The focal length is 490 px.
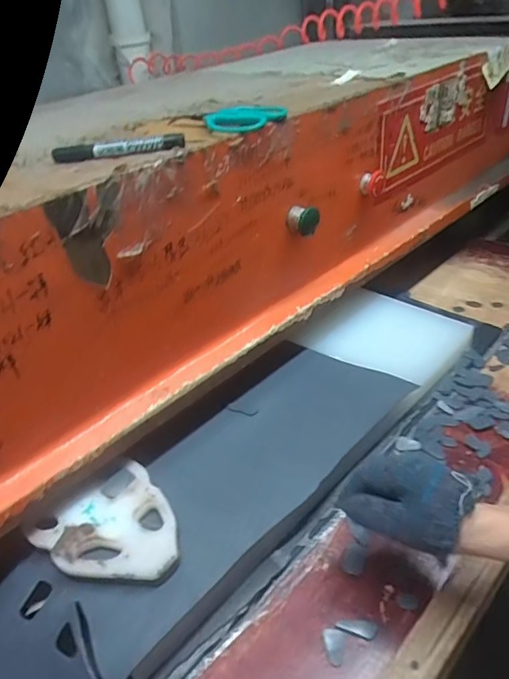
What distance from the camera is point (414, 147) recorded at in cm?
73.7

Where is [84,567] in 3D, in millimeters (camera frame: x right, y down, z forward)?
(-151, 203, 433)

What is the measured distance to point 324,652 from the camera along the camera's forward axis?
0.429 m

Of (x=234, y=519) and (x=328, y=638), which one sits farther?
(x=234, y=519)

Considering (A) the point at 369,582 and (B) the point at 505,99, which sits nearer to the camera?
(A) the point at 369,582

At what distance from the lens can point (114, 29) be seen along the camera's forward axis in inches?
58.83

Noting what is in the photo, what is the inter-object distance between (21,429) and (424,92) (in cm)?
66.8

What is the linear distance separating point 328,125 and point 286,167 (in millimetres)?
75

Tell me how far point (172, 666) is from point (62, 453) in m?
0.211

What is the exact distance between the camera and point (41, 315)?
1.358 ft

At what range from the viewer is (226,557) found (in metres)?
0.452

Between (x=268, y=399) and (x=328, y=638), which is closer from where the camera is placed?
(x=328, y=638)

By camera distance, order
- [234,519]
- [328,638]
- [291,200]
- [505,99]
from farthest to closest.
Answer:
[505,99] → [291,200] → [234,519] → [328,638]

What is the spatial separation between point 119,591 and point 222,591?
0.311 feet

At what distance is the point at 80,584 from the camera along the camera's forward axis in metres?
0.443

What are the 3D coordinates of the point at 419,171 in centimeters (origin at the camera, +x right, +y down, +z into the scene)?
(25.9, -26.3, 76.3)

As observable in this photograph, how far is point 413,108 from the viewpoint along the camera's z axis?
2.240 ft

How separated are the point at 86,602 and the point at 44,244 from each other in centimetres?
31.3

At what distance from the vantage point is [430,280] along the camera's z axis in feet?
2.908

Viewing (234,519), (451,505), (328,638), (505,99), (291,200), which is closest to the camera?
(451,505)

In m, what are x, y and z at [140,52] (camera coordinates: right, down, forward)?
(-0.355, -0.892, 1.513)

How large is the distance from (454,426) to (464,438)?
0.022 m

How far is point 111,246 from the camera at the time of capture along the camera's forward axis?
1.431 ft
